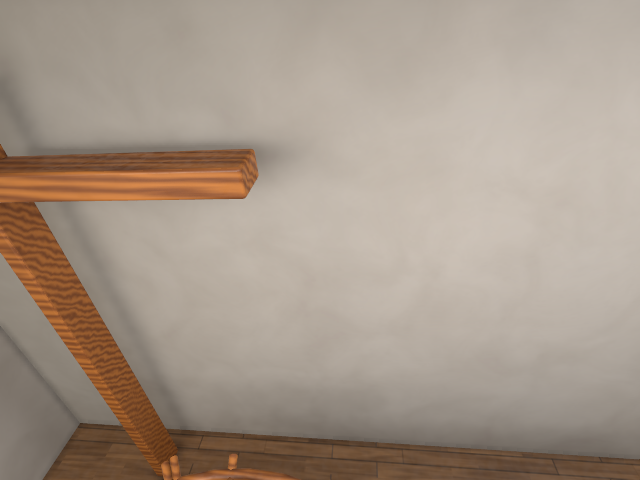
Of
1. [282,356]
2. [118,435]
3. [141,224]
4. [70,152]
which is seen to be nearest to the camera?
[70,152]

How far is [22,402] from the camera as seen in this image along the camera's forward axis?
2127mm

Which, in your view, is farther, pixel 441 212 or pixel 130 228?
pixel 130 228

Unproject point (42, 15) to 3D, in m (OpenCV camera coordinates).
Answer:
(-0.856, -0.692, 1.085)

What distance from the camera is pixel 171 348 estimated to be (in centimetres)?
196.2

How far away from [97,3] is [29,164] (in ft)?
1.776

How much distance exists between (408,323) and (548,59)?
1156 mm

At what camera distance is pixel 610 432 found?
6.584 feet

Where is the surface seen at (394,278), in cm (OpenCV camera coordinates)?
(32.4, 16.8, 153.0)

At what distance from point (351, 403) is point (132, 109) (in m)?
1.871

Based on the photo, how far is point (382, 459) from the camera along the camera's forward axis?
2.226 metres

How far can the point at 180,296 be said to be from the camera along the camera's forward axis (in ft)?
5.649

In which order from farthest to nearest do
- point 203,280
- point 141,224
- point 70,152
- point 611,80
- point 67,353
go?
point 67,353 > point 203,280 > point 141,224 > point 70,152 > point 611,80

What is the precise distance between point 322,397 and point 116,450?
1507 millimetres

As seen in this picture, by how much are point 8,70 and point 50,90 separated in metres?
0.138

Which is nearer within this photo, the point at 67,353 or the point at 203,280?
the point at 203,280

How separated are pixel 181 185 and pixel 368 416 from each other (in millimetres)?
1815

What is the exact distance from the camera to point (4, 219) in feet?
3.959

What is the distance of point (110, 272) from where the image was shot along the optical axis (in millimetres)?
1676

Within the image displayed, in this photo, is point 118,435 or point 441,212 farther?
point 118,435

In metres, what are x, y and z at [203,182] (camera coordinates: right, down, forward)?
(-0.337, -0.166, 1.017)

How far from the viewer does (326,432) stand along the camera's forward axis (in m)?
2.306

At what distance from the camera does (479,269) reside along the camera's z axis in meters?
1.460
